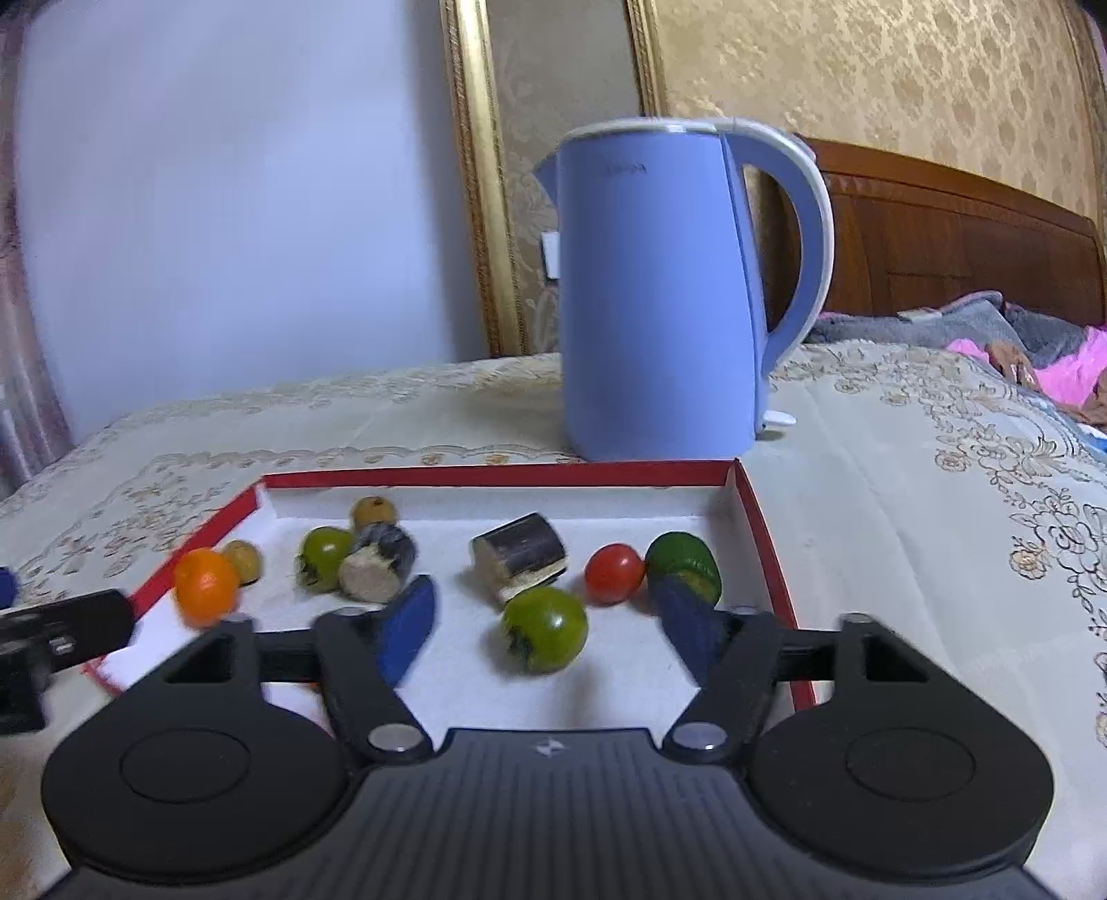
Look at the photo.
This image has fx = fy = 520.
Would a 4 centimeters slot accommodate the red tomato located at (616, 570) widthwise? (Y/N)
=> Y
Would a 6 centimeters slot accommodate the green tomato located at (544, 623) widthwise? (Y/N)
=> Y
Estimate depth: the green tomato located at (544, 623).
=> I'd estimate 18.7 centimeters.
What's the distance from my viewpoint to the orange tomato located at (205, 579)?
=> Approximately 22.7 centimeters.
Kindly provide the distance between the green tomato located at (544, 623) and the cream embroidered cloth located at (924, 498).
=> Roughly 25.3 centimeters.
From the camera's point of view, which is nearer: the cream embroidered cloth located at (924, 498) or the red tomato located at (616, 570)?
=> It's the red tomato.
